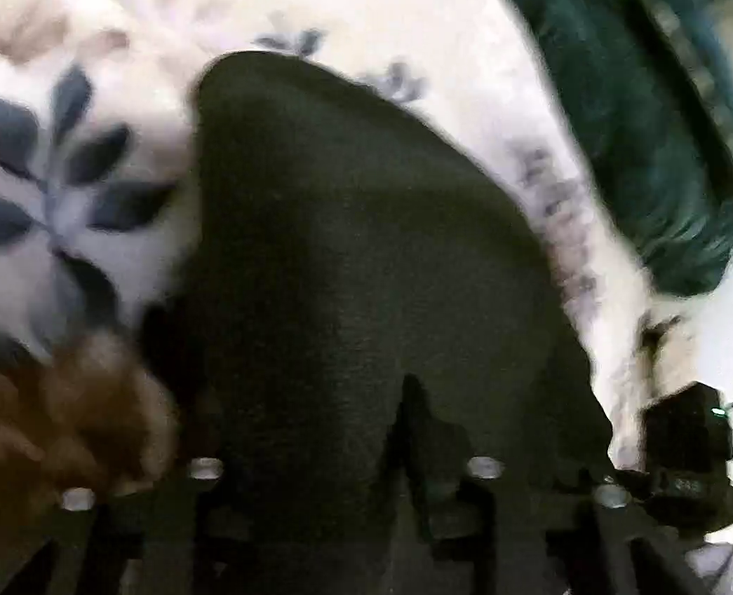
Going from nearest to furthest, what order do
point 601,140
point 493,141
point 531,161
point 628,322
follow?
point 493,141, point 531,161, point 601,140, point 628,322

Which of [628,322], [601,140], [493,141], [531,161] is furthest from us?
[628,322]

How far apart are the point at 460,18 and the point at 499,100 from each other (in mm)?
70

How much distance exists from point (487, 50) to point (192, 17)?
25.5cm

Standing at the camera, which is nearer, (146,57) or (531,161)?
(146,57)

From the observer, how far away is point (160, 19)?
110mm

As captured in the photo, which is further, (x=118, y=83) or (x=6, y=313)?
(x=118, y=83)

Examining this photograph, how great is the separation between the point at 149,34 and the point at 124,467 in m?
0.133

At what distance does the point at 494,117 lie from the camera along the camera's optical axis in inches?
11.08

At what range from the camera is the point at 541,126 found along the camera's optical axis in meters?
0.351

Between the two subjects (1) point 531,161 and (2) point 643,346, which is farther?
(2) point 643,346

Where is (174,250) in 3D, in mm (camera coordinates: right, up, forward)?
(-55, 13, 115)

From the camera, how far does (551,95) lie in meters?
0.393

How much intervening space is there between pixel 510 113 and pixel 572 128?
0.156 meters

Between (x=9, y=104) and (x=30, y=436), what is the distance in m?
0.088

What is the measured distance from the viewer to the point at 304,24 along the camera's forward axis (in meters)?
0.159

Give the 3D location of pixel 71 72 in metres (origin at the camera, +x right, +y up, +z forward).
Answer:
(-0.085, 0.064, 0.090)

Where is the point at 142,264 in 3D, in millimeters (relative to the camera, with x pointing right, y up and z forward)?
(-62, 9, 107)

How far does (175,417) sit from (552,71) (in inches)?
18.09

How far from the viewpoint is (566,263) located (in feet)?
1.166

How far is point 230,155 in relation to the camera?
12.0cm

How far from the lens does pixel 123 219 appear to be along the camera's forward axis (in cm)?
10.4

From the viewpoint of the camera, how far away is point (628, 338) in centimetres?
55.9
